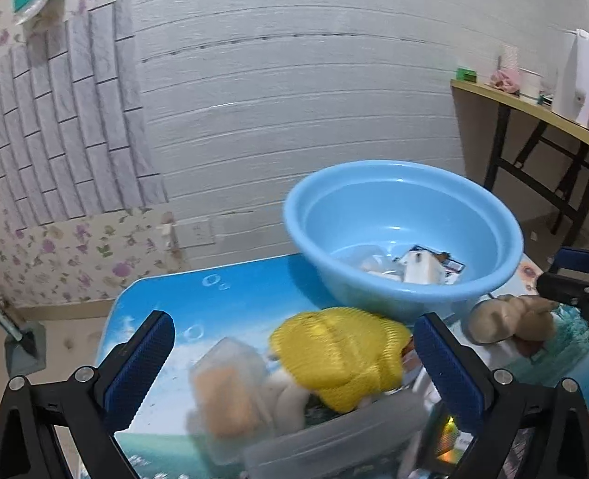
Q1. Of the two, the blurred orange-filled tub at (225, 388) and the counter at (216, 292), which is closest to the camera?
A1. blurred orange-filled tub

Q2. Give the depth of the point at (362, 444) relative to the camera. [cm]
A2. 13.3

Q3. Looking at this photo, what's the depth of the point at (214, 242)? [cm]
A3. 86.1

